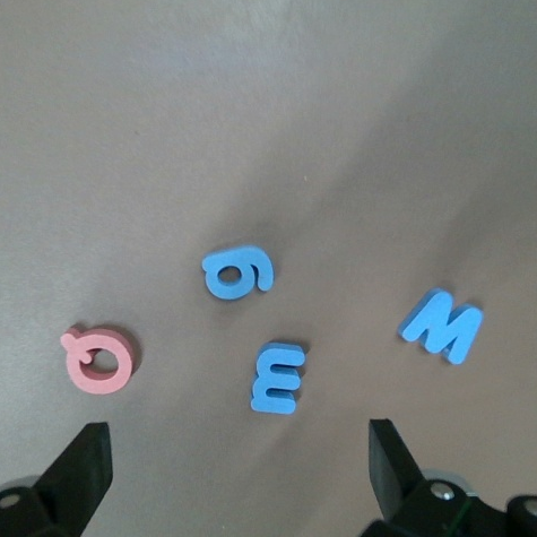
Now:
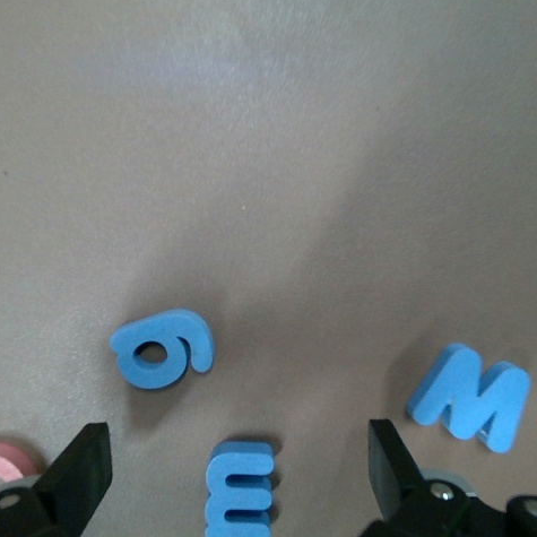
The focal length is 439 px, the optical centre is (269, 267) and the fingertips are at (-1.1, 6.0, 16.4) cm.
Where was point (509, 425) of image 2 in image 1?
[464, 346]
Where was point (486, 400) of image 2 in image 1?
[452, 328]
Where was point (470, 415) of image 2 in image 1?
[440, 337]
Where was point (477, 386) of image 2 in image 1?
[447, 318]
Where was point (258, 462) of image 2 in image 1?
[294, 357]
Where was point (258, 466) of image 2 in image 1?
[293, 359]
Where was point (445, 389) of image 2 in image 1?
[426, 319]
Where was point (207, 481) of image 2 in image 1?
[257, 366]
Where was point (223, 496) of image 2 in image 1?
[267, 378]
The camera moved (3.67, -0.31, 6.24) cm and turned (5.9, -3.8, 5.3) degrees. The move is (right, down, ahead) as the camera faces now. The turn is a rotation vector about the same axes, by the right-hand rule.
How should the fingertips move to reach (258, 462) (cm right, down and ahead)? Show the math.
In image 1: (294, 357)
Lens distortion: small
With the camera's turn undone = (294, 357) rotated by (-5.9, 3.8, -5.3) degrees = (335, 402)
Shift in x = 335 - 258 = 77 px
Pixels from centre = 335 - 269 = 66 px
Depth = (focal length * move right - pixels from centre * move ahead) / shift = (439 * 3.67 - 66 * 6.24) / 77 = (1611.13 - 411.84) / 77 = 1199.29 / 77 = 15.6 cm
Right of the camera = (x - centre x) * depth / focal length = (258 - 269) * 15.6 / 439 = -0.4 cm
Down from the camera = (y - centre y) * depth / focal length = (462 - 267) * 15.6 / 439 = 6.9 cm
From the fingertips = (right, down, depth) - fingertips = (-0.4, 6.9, 15.6) - (-1.1, 6.0, 16.4) = (0.7, 0.9, -0.8) cm
Is that point where the fingertips would close? yes
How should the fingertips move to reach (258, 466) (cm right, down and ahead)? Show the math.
In image 1: (293, 359)
Lens distortion: small
With the camera's turn undone = (293, 359) rotated by (-5.9, 3.8, -5.3) degrees = (334, 404)
Shift in x = 334 - 258 = 76 px
Pixels from centre = 334 - 269 = 65 px
Depth = (focal length * move right - pixels from centre * move ahead) / shift = (439 * 3.67 - 65 * 6.24) / 76 = (1611.13 - 405.6) / 76 = 1205.53 / 76 = 15.9 cm
Right of the camera = (x - centre x) * depth / focal length = (258 - 269) * 15.9 / 439 = -0.4 cm
Down from the camera = (y - centre y) * depth / focal length = (466 - 267) * 15.9 / 439 = 7.2 cm
From the fingertips = (right, down, depth) - fingertips = (-0.4, 7.2, 15.9) - (-1.1, 6.0, 16.4) = (0.7, 1.2, -0.5) cm
Is that point where the fingertips would close? maybe
